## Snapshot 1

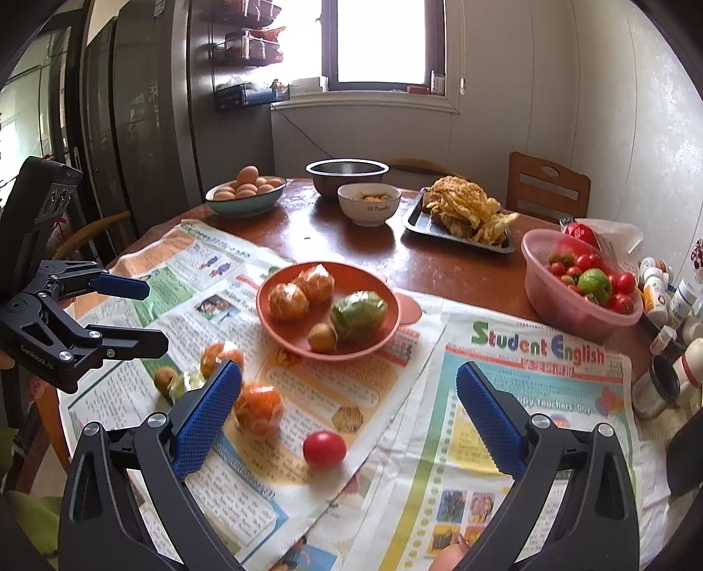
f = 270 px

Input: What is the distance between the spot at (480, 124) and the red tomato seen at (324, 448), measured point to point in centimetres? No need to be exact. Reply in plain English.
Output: My estimate is 132 cm.
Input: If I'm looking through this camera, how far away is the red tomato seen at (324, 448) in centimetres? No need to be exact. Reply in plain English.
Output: Roughly 16 cm.
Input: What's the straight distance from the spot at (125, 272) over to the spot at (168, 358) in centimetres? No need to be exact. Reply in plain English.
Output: Roughly 25 cm in a straight line.
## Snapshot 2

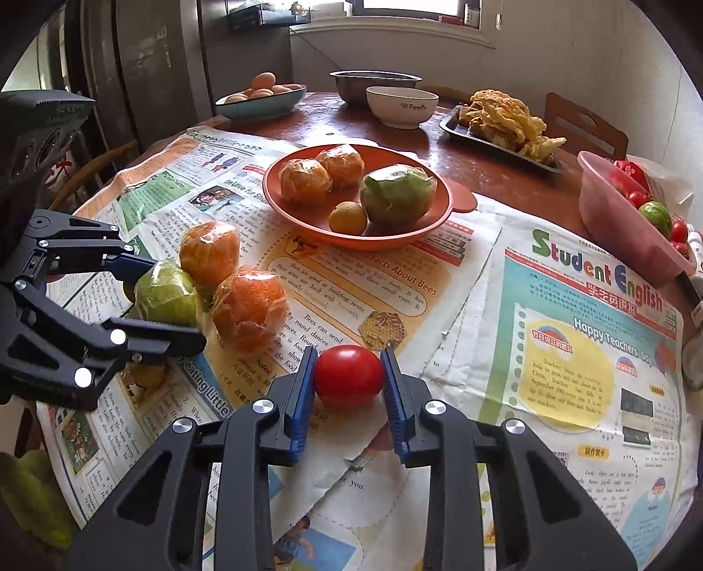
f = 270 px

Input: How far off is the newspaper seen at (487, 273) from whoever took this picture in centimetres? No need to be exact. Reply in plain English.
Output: It's 17 cm away.
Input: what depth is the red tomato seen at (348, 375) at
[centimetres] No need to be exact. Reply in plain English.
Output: Somewhere near 10 cm.
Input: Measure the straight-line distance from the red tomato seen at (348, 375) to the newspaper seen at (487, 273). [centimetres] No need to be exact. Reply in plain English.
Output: Roughly 12 cm.
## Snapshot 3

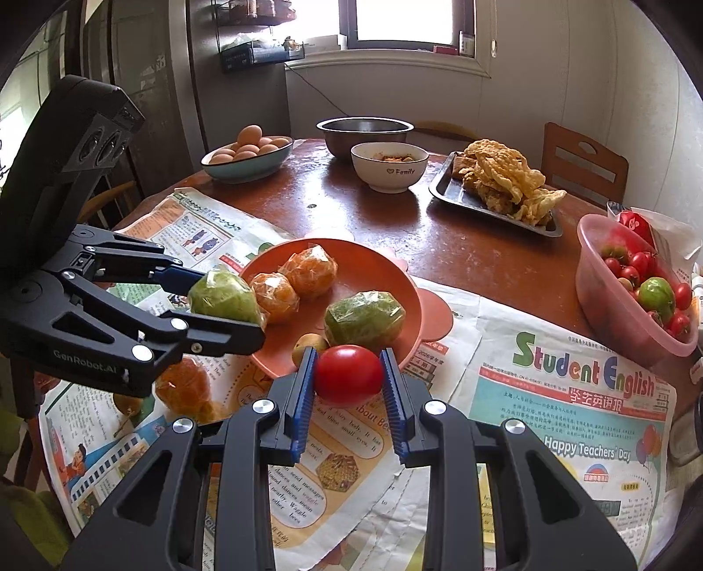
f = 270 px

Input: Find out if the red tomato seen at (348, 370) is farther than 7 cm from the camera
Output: yep
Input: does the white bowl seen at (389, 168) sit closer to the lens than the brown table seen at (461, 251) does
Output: nope
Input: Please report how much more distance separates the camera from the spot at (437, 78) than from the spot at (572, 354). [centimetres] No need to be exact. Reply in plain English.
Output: About 65 cm further away.
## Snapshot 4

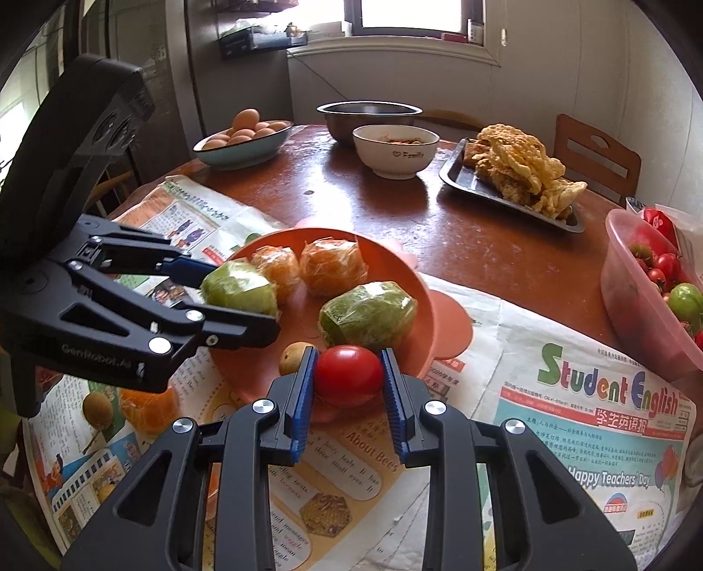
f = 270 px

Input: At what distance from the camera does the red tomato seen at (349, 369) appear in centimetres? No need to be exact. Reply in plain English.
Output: The camera is 10 cm from the red tomato seen at (349, 369).
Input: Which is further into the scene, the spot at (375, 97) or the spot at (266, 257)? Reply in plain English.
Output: That would be the spot at (375, 97).
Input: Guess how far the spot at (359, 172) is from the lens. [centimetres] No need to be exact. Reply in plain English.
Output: The depth is 35 cm.
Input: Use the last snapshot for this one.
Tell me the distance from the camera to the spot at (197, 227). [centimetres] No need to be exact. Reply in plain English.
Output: Its depth is about 27 cm.
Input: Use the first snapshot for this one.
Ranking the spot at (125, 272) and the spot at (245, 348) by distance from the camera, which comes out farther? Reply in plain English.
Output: My answer is the spot at (125, 272).
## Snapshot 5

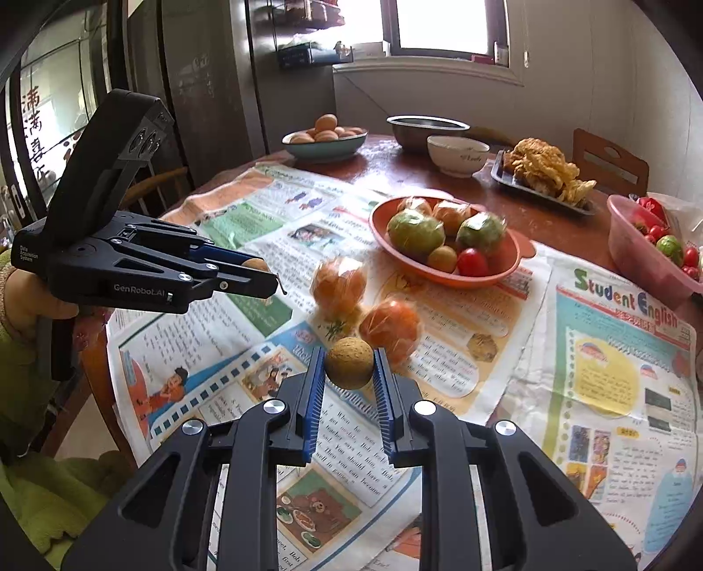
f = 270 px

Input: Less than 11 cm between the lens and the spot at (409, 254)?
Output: nope
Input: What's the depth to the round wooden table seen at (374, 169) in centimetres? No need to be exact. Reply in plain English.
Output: The camera is 45 cm from the round wooden table seen at (374, 169).
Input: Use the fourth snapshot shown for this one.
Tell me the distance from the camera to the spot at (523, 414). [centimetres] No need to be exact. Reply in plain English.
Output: The depth is 12 cm.
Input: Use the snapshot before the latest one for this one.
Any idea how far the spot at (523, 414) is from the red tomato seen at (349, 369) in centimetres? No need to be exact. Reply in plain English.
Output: Straight line: 11 cm.
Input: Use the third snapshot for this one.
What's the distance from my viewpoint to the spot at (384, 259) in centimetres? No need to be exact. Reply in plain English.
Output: 23 cm.
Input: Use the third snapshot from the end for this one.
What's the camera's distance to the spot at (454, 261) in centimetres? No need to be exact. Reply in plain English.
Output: Around 26 cm.
